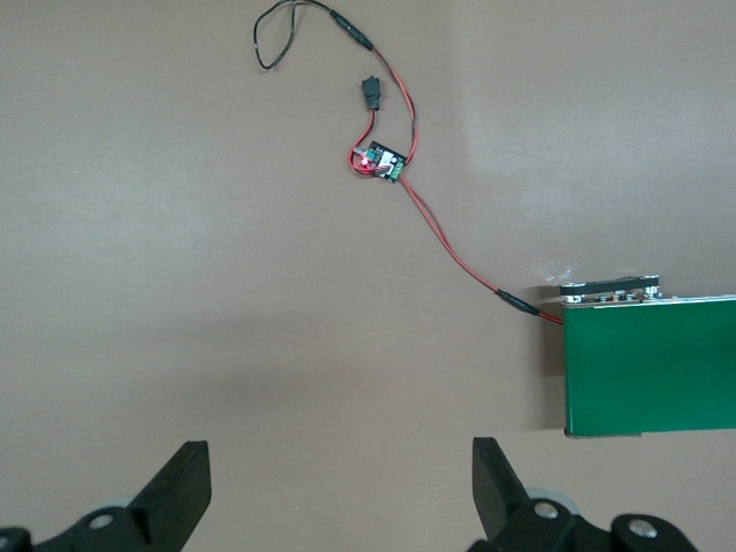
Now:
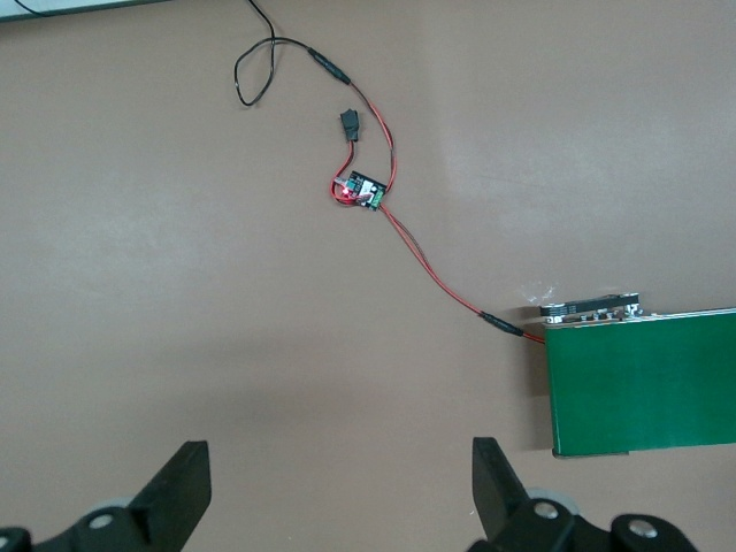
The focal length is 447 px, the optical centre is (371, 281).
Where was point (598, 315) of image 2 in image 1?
[618, 296]
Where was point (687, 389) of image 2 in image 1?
[704, 373]
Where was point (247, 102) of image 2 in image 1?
[266, 65]
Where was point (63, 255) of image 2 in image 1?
[73, 218]
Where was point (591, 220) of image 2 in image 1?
[614, 200]
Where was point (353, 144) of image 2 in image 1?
[374, 113]
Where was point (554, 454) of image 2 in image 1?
[566, 434]
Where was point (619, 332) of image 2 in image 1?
[638, 314]
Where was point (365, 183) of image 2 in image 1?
[384, 154]
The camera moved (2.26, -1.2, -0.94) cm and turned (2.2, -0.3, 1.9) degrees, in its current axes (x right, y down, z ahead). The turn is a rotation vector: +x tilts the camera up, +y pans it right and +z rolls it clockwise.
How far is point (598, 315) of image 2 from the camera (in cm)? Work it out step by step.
In image 1: (618, 296)
Lens distortion: small
Without the rotation = (618, 296) rotated by (-2.2, 0.3, -1.9) degrees = (622, 305)
Parallax in x = 622 - 598 = 24 px
Pixels from centre = 622 - 371 = 251 px
Depth = (focal length * move right - pixels from centre * move ahead) / parallax = (447 * 2.26 - 251 * (-0.94)) / 24 = (1010.22 - (-235.94)) / 24 = 1246.16 / 24 = 51.9 cm
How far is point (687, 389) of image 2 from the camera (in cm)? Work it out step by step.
In image 1: (704, 373)
Lens distortion: small
Without the rotation = (704, 373) rotated by (-2.2, 0.3, -1.9) degrees = (714, 380)
Parallax in x = 714 - 687 = 27 px
Pixels from centre = 714 - 371 = 343 px
Depth = (focal length * move right - pixels from centre * move ahead) / parallax = (447 * 2.26 - 343 * (-0.94)) / 27 = (1010.22 - (-322.42)) / 27 = 1332.64 / 27 = 49.4 cm
